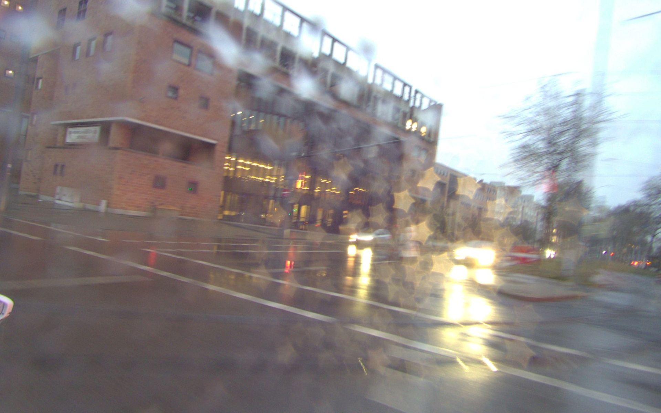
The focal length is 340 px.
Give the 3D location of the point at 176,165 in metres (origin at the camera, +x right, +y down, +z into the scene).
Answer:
(-11.99, -3.74, 26.13)

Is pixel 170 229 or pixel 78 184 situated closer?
pixel 170 229

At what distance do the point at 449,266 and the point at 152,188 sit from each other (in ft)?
73.7

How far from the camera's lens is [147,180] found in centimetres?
2488

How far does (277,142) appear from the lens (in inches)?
1193

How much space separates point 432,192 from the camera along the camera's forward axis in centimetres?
5005

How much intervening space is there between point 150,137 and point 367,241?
19.7 metres

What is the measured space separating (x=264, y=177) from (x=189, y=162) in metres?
6.53

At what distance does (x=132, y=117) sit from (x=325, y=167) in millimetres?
16077

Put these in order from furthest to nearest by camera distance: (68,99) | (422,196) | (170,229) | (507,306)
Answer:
(422,196), (68,99), (170,229), (507,306)

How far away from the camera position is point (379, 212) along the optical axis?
38.7 meters

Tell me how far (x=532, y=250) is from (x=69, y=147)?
3535 centimetres

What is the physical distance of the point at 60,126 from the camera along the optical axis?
2884cm

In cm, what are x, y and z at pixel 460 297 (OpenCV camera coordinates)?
(331, 203, 876)

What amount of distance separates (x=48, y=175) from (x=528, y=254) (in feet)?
119

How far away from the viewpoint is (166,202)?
1018 inches

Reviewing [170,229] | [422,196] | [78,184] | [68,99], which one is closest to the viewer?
[170,229]

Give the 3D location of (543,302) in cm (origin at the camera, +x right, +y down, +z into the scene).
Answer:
(596, 234, 958)

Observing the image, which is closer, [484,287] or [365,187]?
[484,287]

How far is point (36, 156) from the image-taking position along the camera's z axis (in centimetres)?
3166

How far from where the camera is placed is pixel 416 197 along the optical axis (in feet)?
156

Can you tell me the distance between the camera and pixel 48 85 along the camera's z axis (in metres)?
31.8
